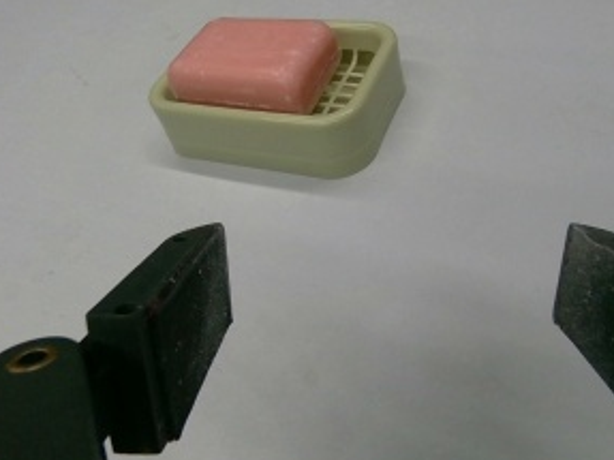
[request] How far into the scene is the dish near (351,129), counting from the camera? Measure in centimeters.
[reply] 21.0 cm.
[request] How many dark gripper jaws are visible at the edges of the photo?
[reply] Two gripper jaws are visible.
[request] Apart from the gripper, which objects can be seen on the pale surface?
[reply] A bar of soap and a soap dish.
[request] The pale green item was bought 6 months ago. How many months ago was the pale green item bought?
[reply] It was bought 6 months ago.
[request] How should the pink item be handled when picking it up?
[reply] Hold it by its sides with a gentle but steady grip, since it could get slippery or be dented.
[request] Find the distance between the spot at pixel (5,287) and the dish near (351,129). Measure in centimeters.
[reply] My estimate is 18.6 cm.
